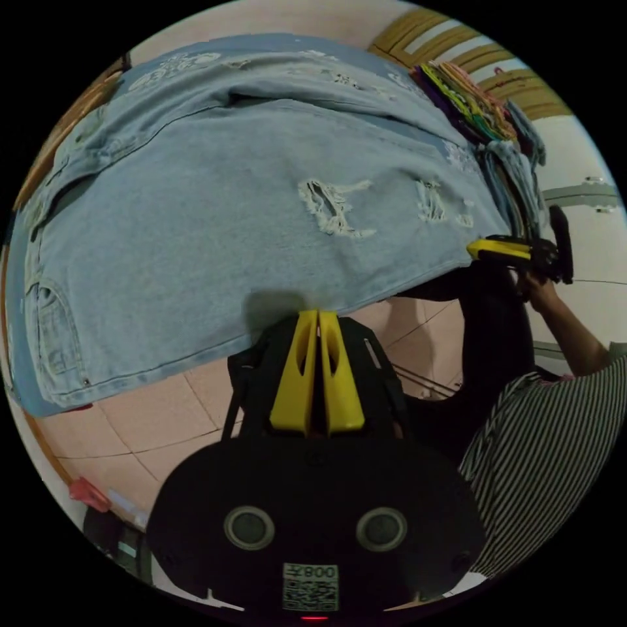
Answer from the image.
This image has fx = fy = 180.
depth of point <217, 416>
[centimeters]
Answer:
~75.2 cm
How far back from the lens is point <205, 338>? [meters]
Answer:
~0.165 m
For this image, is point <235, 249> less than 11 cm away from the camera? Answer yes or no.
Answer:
no
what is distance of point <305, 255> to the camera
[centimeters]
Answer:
~19.1 cm
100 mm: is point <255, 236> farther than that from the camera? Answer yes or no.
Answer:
yes
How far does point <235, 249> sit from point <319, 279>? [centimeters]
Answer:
~9.5 cm
